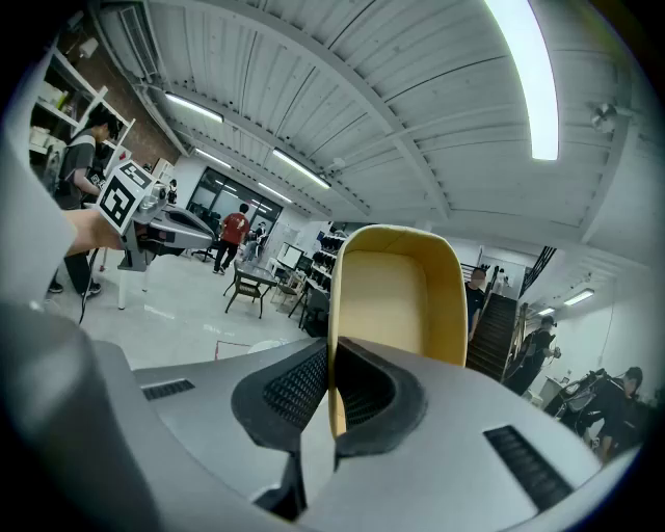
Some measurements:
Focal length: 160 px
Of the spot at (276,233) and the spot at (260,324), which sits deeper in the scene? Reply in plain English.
Of the spot at (276,233) and the spot at (260,324), the one sitting further away is the spot at (276,233).
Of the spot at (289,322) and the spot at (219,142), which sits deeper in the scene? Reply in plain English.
Of the spot at (289,322) and the spot at (219,142), the one sitting further away is the spot at (219,142).
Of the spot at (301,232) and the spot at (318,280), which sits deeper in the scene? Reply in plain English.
Of the spot at (301,232) and the spot at (318,280), the one sitting further away is the spot at (301,232).
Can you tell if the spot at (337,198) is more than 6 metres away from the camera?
no
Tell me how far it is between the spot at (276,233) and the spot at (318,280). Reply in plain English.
A straight line from the spot at (276,233) to the spot at (318,280) would be 2.42 metres long.
